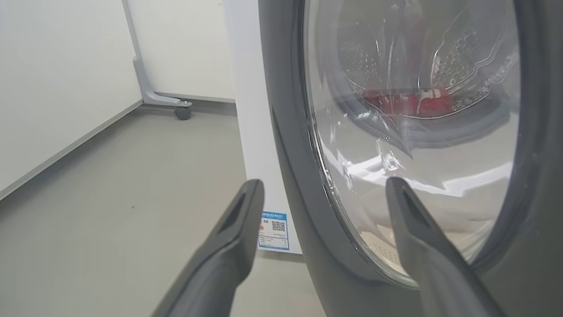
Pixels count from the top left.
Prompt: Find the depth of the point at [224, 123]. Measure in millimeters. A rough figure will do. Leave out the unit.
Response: 1206

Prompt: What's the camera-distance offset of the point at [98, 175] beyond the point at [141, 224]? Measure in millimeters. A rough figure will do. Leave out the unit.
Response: 187

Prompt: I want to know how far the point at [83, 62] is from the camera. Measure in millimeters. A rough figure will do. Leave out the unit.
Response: 991

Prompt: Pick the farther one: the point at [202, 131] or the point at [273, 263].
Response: point at [202, 131]

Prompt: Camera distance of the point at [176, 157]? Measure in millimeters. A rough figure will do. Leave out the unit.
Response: 1016

